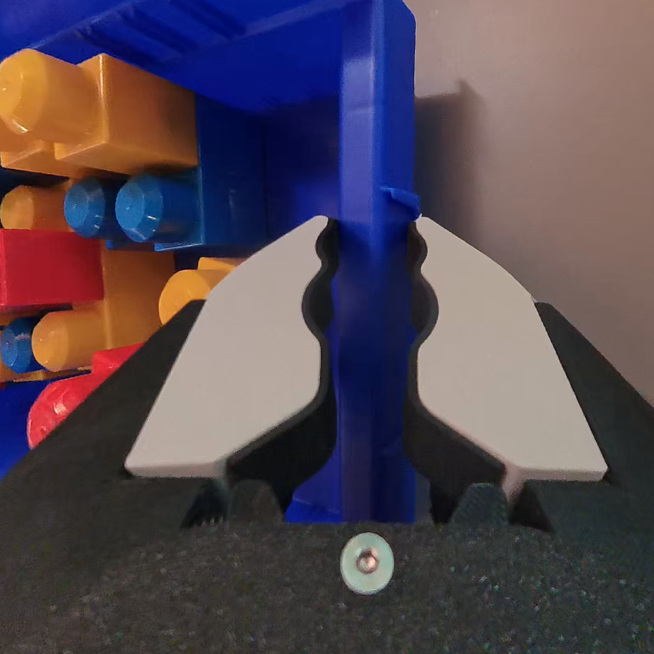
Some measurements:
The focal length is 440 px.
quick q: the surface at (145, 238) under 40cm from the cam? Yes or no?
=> Yes
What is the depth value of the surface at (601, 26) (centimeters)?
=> 12.3cm
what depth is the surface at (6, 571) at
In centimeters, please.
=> 6.1cm
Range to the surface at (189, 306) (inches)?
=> 3.7in
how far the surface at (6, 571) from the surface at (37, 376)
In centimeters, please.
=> 23.0cm
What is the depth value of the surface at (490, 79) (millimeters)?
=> 146mm
